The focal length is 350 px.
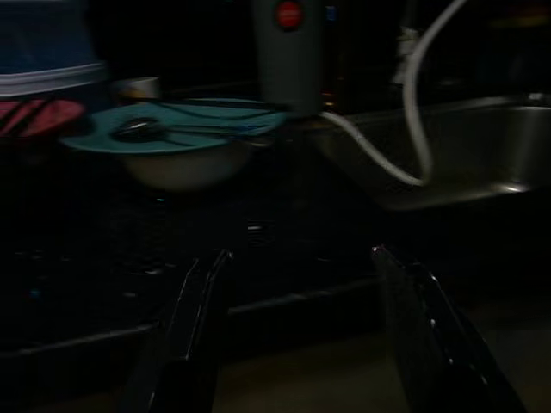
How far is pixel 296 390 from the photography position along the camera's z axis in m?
0.278

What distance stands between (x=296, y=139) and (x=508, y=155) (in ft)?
1.678

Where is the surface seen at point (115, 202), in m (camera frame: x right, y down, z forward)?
(-0.159, -0.002, 0.343)

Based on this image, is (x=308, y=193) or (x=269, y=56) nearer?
(x=308, y=193)

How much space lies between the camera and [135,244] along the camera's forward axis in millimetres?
271

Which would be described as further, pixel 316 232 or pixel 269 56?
pixel 269 56

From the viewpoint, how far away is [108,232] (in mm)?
291

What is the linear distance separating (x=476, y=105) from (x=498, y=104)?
4.8cm

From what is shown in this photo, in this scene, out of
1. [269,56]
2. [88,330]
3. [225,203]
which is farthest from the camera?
[269,56]

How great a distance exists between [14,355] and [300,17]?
1.753ft

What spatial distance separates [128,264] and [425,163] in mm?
452

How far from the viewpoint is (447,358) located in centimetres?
6.6

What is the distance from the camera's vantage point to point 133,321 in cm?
19.7

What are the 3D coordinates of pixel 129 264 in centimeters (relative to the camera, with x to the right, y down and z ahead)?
(-10.5, 4.2, 24.8)

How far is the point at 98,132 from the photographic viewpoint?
357mm

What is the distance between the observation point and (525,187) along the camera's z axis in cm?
73.0

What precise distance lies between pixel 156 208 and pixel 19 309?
0.135 meters

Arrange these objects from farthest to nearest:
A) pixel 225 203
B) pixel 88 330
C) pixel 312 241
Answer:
pixel 225 203
pixel 312 241
pixel 88 330

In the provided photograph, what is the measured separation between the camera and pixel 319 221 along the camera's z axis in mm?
284

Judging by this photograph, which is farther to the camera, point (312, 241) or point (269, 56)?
point (269, 56)

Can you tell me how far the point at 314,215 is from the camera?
0.964 ft

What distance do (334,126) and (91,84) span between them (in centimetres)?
40.0

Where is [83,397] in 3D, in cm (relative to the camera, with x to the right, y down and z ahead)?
(-10.9, 10.8, 19.5)
